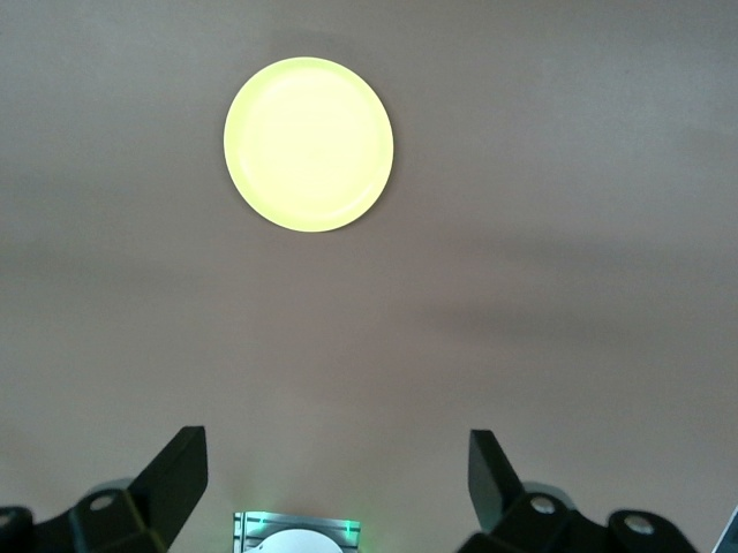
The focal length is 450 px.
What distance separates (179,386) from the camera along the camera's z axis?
604mm

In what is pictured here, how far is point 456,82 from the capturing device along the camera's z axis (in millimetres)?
482

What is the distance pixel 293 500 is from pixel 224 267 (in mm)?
375

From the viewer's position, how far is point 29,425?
0.624 meters

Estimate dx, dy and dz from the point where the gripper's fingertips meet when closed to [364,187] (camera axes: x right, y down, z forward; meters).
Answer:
(0.003, -0.165, 0.350)

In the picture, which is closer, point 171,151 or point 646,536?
point 646,536

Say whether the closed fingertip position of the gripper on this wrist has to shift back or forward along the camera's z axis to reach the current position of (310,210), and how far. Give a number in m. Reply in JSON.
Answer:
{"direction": "forward", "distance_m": 0.359}

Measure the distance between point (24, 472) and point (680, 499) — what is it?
0.980 meters

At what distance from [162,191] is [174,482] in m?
0.465

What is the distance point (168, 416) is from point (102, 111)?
1.315 ft

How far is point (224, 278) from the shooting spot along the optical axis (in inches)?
21.82

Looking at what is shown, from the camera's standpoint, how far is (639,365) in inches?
23.47

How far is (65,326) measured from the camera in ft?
1.884

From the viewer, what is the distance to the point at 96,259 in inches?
21.48

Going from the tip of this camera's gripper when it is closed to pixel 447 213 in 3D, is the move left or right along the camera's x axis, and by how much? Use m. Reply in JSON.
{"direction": "right", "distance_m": 0.101}

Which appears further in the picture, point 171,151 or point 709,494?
point 709,494

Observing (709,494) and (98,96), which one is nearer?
(98,96)

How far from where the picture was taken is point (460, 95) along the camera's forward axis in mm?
487

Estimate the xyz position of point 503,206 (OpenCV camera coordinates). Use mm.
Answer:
(155, -85, 527)

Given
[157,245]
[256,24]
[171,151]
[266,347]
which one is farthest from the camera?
[266,347]

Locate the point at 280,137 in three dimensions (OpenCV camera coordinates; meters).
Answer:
(-0.101, -0.157, 0.496)

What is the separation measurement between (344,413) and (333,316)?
14.7cm

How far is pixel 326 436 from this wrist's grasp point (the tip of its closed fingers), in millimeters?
499

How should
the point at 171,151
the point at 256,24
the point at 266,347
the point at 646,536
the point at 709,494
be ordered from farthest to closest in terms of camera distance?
the point at 709,494
the point at 266,347
the point at 171,151
the point at 256,24
the point at 646,536

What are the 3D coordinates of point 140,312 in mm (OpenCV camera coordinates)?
(-297, 44, 568)

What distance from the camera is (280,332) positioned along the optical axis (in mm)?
579

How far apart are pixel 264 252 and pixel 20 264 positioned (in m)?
0.304
